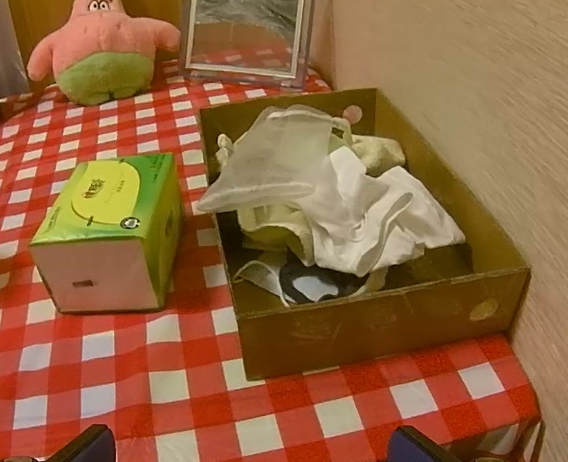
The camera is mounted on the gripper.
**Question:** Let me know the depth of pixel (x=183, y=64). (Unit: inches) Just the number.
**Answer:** 32

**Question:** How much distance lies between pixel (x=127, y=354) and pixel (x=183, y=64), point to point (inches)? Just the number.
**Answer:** 22

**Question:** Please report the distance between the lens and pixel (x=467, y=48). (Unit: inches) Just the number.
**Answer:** 16

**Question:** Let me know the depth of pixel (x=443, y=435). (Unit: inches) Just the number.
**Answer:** 13

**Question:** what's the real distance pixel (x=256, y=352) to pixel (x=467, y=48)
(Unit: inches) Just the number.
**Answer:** 11

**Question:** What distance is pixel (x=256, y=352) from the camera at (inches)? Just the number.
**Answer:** 14

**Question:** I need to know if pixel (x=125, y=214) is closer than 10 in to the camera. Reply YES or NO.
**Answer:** NO

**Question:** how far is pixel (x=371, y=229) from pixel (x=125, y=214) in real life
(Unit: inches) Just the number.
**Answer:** 7

